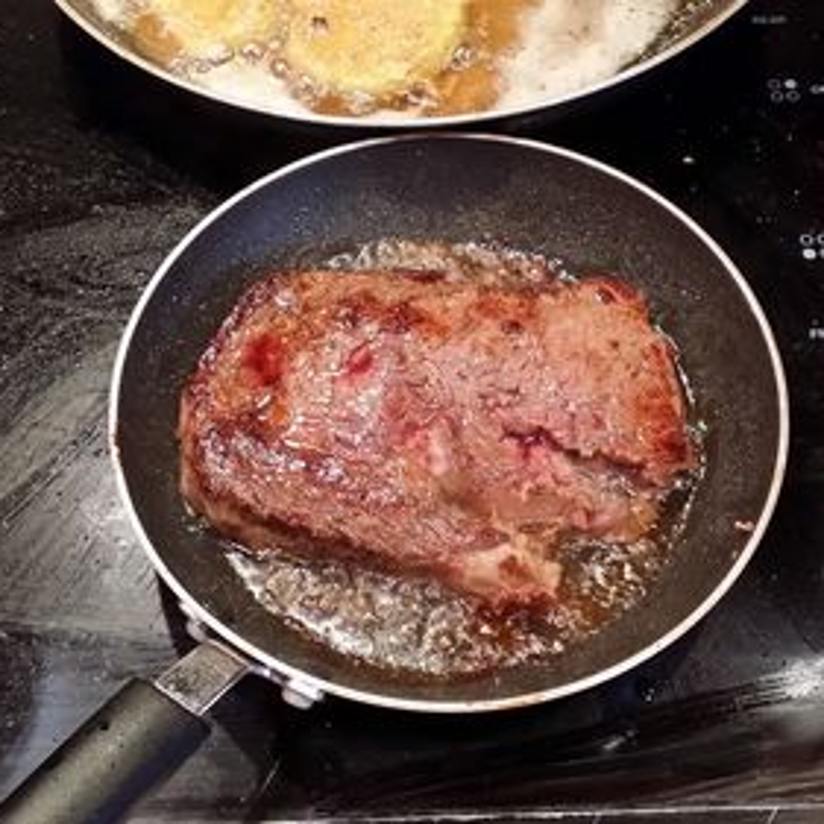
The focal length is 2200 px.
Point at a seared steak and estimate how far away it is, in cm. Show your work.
Location: (432, 423)
Edges: (180, 423), (684, 435)
Apparent size = √((684 − 180)² + (435 − 423)²) = 504 px
True size ≈ 17.5 cm
Depth = focal length × true size ÷ apparent size = 2200 × 17.5 ÷ 504 = 76.4 cm
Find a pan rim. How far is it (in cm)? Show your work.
Location: (397, 702)
Edges: (115, 467), (790, 438)
Apparent size = √((790 − 115)² + (467 − 438)²) = 676 px
True size ≈ 21.6 cm
Depth = focal length × true size ÷ apparent size = 2200 × 21.6 ÷ 676 = 70.3 cm
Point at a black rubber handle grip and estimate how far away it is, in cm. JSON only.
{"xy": [107, 760], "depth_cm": 66.6}
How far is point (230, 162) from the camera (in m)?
0.88
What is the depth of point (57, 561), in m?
0.77
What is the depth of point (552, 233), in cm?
83.9
